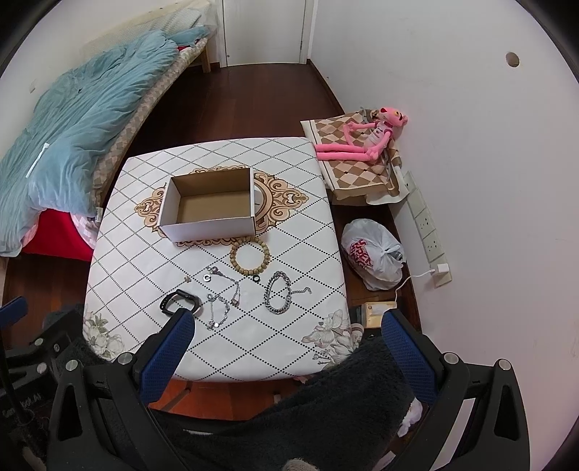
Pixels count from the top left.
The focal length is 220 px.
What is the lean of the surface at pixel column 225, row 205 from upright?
Roughly 89 deg.
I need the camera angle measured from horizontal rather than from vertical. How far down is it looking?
Roughly 62 deg.
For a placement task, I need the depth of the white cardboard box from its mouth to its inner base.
Roughly 2.7 inches.
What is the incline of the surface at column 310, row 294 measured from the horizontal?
Roughly 0 deg.
